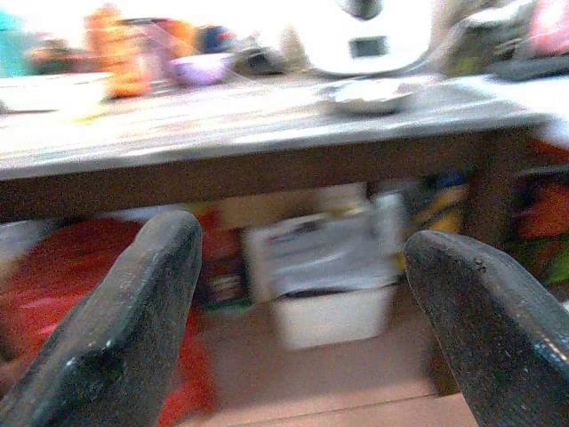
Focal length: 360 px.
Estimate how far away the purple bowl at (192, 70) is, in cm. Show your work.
True span ≈ 15.1 cm
Endpoints: (171, 72), (230, 67)
Span in pixels = √((230 − 171)² + (72 − 67)²) = 59 px
Distance = focal length × true span ÷ span in pixels = 360 × 15.1 ÷ 59 = 92.1 cm
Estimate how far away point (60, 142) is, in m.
0.559
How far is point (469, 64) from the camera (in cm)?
105.5
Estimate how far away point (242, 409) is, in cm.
92.5
